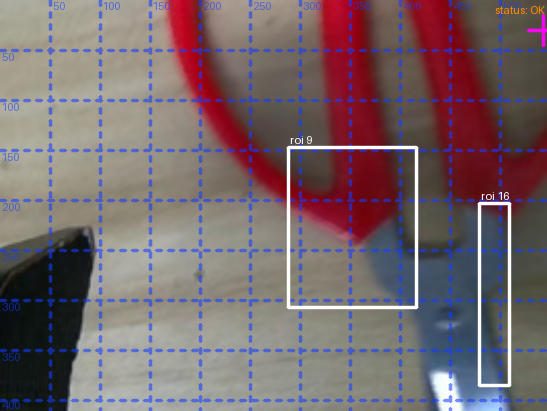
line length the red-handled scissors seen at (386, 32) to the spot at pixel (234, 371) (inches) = 3.3
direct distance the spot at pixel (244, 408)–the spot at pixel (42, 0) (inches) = 4.3
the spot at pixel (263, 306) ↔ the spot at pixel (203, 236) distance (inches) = 0.8
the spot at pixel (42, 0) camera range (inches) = 6.5
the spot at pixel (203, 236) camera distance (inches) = 6.1
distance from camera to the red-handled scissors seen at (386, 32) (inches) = 6.0
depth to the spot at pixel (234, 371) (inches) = 6.0
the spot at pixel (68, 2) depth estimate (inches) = 6.5
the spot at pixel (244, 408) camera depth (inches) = 5.9
